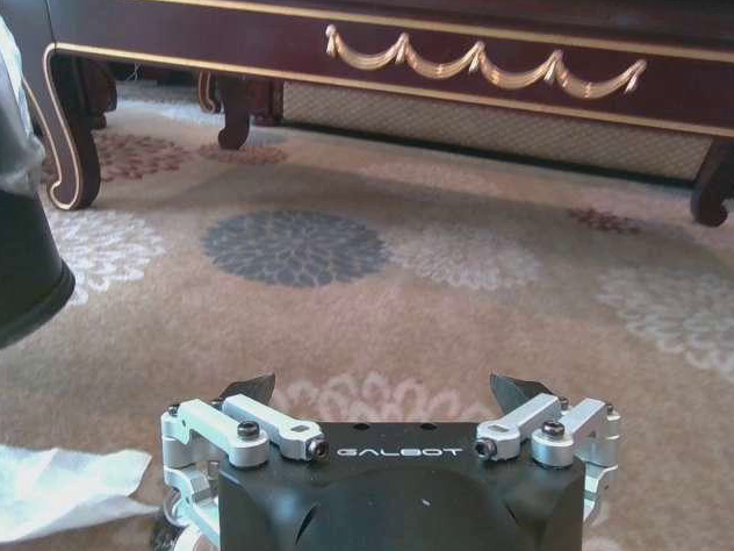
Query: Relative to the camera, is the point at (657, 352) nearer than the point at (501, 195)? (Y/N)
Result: Y
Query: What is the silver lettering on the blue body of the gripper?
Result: The gripper's body is black, not blue, and the lettering reads "GALBOT".
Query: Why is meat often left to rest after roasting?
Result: Resting helps the meat hold on to more of its juices when it is cut.
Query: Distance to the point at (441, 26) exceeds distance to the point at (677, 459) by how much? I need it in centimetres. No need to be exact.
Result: 15 cm
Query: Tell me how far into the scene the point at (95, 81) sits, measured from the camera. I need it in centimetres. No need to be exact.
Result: 153 cm
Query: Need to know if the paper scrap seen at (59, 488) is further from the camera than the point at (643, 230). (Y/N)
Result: N
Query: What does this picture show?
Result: A robot gripper is held above a patterned carpet, facing a dark wooden piece of furniture with gold trim.
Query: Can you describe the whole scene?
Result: A black and silver gripper points across a beige carpet decorated with large flower-like designs. Ahead stands dark reddish-brown furniture with curved legs and golden ornament, while a dark container with a plastic-like lining is partly visible at the left. A crumpled white piece of paper or tissue lies on the floor in the lower left.
